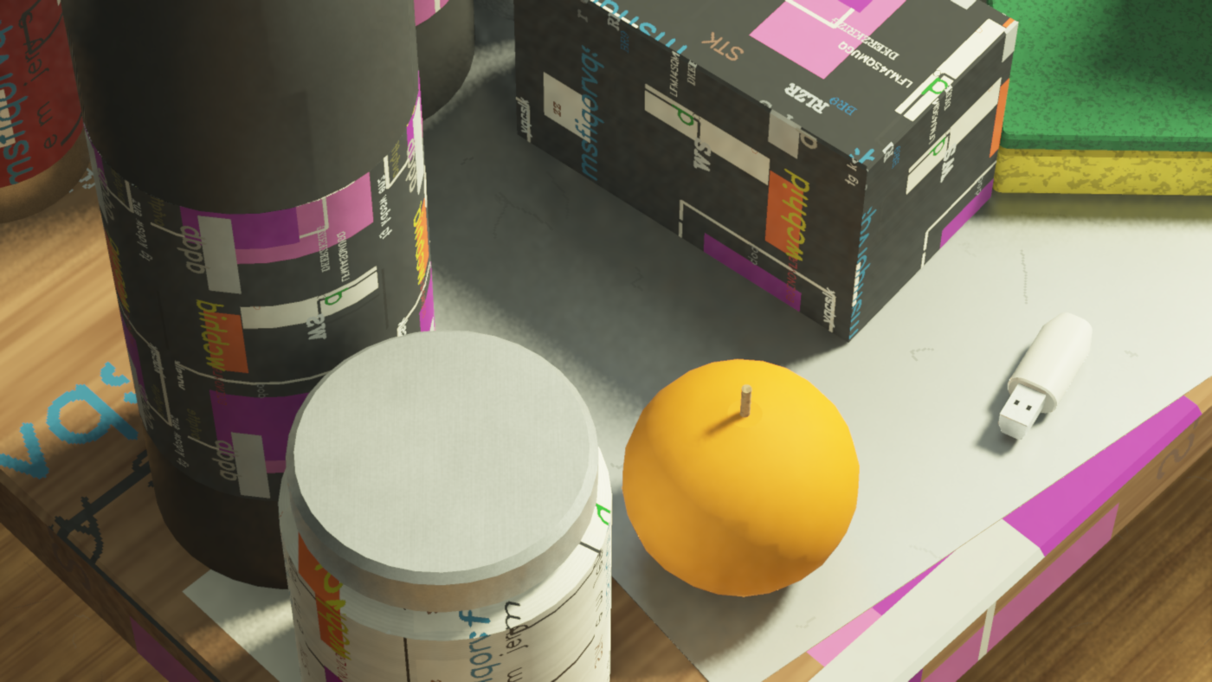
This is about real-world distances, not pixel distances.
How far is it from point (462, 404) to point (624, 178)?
0.176 metres

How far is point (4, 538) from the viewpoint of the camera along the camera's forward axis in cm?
187.9

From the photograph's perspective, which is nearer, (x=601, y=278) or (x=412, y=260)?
(x=412, y=260)

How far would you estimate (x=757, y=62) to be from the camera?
2.671 feet

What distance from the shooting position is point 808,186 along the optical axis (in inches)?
32.07

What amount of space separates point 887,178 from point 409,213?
0.483ft

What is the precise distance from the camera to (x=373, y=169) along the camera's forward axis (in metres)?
0.691

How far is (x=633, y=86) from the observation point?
83.9cm

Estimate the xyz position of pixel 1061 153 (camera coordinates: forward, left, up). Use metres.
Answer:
(0.868, -0.126, 0.052)

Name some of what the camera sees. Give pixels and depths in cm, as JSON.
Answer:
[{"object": "jar", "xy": [447, 518], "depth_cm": 69.2}, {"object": "box", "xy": [778, 129], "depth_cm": 80.7}]

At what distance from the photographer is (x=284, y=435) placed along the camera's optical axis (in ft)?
2.457

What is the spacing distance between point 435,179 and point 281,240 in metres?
0.196

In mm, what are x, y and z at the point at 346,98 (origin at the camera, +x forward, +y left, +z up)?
(667, 55, 52)

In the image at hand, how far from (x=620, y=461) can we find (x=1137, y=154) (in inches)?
6.73

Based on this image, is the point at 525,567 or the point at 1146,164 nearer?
the point at 525,567

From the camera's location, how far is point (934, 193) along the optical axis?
33.14 inches

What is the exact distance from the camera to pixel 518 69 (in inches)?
34.32
